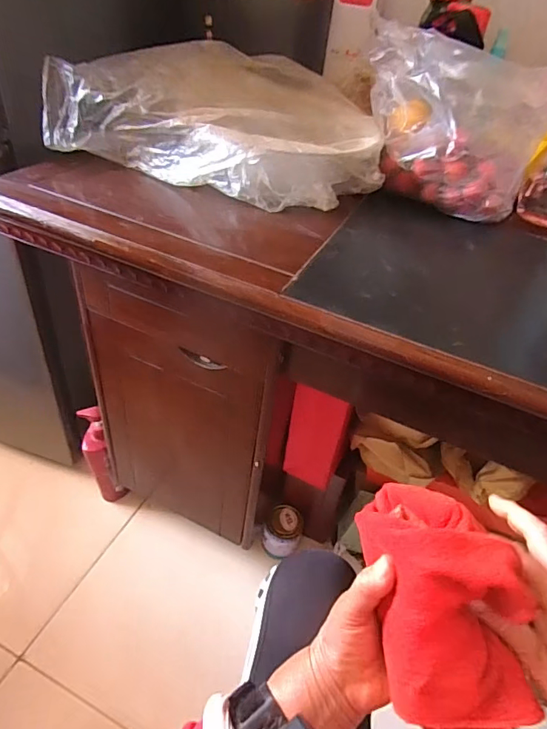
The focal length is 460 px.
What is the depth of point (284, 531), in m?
0.985
